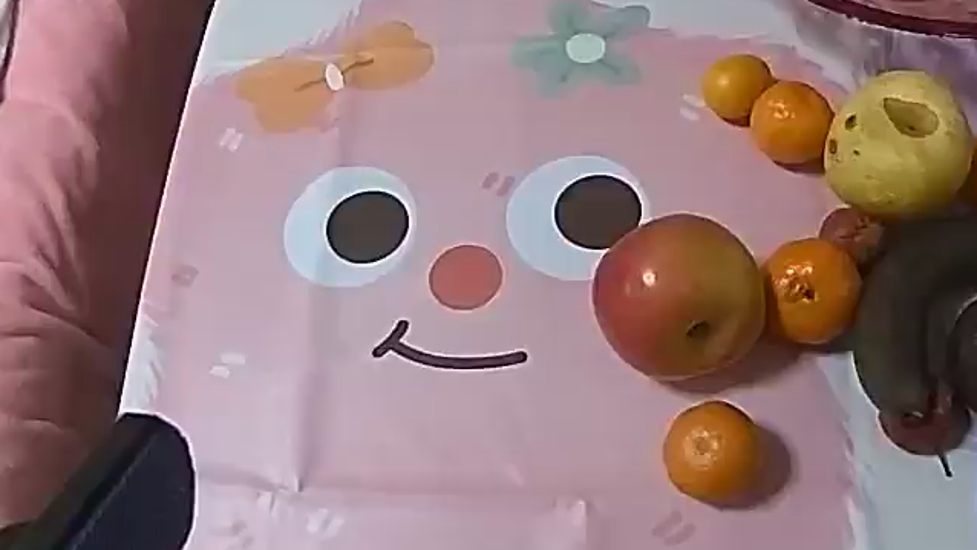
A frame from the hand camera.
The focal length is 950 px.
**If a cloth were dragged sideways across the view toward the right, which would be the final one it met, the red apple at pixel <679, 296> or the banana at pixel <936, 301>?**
the banana

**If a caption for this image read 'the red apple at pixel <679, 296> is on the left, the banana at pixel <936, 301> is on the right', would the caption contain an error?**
no

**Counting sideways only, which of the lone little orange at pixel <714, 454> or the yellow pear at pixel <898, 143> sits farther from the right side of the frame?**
the lone little orange

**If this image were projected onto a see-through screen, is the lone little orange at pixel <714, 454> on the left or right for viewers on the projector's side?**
right

